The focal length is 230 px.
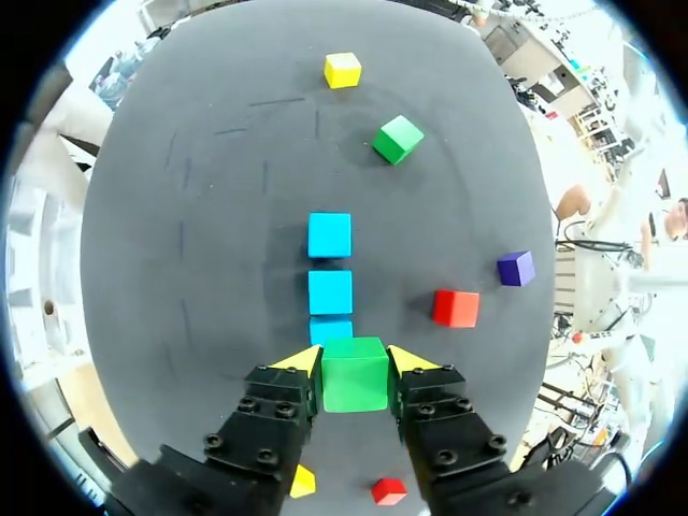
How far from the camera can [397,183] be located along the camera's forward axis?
0.648 feet

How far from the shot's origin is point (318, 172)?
0.186 metres

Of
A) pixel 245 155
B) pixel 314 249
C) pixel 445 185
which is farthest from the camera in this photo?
pixel 445 185

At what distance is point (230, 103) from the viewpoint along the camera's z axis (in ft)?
0.563

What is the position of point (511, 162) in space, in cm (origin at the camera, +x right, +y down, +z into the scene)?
(21.1, -13.5, 22.9)

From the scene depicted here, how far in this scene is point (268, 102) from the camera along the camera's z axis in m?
0.179

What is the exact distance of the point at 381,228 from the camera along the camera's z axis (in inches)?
7.60

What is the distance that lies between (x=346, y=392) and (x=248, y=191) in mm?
171

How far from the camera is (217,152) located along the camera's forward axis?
6.67 inches

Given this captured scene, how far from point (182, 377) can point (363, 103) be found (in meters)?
0.337

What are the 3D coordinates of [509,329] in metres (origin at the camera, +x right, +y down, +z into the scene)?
(0.185, 0.080, 0.216)

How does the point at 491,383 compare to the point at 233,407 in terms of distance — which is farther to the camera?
the point at 491,383

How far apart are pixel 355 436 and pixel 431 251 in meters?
0.202

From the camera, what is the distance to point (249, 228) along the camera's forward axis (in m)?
0.174

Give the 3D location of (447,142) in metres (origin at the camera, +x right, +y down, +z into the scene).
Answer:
(0.104, -0.134, 0.211)

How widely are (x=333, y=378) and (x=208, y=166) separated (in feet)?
0.681

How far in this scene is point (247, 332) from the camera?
0.170 metres

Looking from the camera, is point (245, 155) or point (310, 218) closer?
point (310, 218)

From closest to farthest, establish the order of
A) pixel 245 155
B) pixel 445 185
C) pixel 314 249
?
pixel 314 249 < pixel 245 155 < pixel 445 185

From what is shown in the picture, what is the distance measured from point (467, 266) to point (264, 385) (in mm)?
206

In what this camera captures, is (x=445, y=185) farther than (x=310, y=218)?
Yes

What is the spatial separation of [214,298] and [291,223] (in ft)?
0.309

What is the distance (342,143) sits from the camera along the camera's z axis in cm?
19.0
